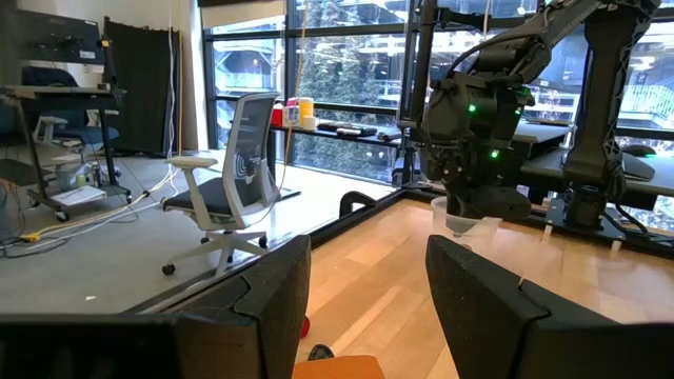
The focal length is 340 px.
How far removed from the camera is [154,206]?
9.480 feet

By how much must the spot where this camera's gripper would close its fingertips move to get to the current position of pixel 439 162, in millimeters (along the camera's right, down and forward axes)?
(122, -59, 342)

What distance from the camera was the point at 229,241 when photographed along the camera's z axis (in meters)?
2.026

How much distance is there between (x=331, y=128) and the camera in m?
2.307

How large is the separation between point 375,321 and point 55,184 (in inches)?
136.40

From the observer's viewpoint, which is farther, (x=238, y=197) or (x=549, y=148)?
(x=238, y=197)

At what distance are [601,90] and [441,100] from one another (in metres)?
0.331

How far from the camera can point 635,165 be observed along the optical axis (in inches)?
36.26

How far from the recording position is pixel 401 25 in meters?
3.205

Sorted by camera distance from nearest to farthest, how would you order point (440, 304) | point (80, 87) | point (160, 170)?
point (440, 304) → point (80, 87) → point (160, 170)

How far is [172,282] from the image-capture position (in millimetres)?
1854

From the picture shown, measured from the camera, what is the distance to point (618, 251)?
58.3cm

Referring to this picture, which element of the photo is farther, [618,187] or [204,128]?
[204,128]

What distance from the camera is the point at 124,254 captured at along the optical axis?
2.117 m

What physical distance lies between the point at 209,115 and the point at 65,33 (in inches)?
82.35

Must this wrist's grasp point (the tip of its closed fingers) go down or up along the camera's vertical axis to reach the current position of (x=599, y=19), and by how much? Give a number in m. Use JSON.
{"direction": "up", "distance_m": 0.283}

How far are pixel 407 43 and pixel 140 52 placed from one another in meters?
2.899

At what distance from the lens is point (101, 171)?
3.130m

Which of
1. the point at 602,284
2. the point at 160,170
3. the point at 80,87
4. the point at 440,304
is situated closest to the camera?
the point at 440,304

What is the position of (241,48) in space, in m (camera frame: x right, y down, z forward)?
(-1.190, -1.746, 4.112)

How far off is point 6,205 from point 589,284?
3772mm

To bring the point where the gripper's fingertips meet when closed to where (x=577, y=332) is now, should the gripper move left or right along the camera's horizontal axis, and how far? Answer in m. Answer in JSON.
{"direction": "right", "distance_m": 0.025}

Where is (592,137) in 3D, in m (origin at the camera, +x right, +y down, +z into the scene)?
(0.440, -0.097, 0.588)

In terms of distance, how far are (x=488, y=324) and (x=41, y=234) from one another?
3.048 metres

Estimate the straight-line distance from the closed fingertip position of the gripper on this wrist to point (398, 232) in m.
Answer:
0.517

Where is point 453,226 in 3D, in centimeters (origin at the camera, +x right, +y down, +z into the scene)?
(16.7, 5.0, 50.2)

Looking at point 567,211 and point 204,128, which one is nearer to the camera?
point 567,211
